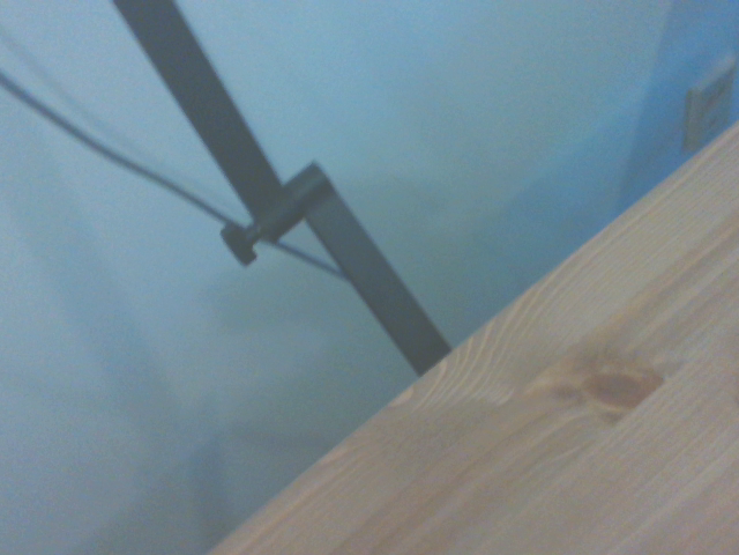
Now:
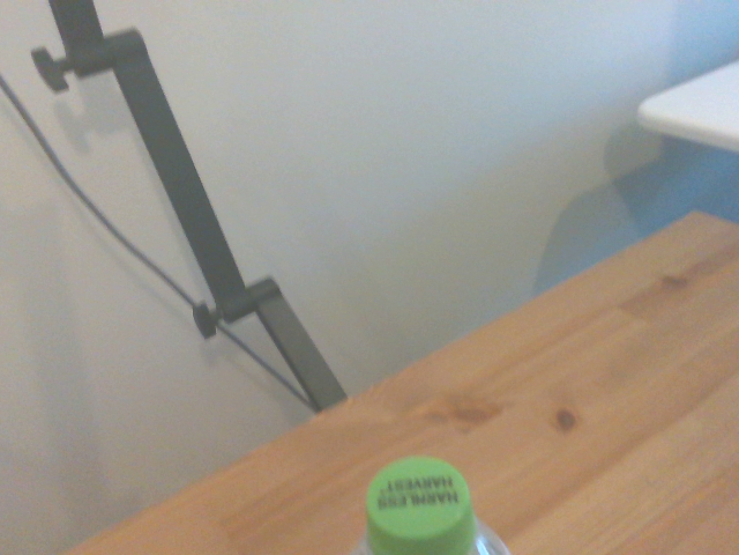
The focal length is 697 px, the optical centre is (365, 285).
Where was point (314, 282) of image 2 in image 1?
[375, 123]
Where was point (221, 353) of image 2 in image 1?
hidden
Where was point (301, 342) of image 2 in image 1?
[370, 258]
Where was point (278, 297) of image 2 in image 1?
[330, 195]
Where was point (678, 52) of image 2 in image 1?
out of view
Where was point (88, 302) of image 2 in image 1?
[93, 206]
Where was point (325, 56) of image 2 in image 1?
out of view
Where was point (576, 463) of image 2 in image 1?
out of view
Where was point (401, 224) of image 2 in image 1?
[484, 22]
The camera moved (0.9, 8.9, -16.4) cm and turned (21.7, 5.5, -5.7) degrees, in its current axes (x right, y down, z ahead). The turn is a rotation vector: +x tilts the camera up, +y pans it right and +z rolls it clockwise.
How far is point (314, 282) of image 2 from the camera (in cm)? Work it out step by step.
Same point in image 1: (375, 123)
Lens distortion: small
Without the rotation = (375, 123) rotated by (-21.7, -5.5, 5.7) degrees = (310, 389)
Disparity in y = 389 - 282 = 107 px
Pixels from centre = 389 - 285 = 104 px
Depth = (focal length * move down - pixels from centre * move ahead) / disparity = (697 * 8.9 - 104 * (-16.4)) / 107 = (6203.3 - (-1705.6)) / 107 = 7908.9 / 107 = 73.9 cm
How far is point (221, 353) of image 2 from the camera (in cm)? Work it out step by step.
Same point in image 1: hidden, so can't triangulate
Estimated depth ≈ 72.0 cm
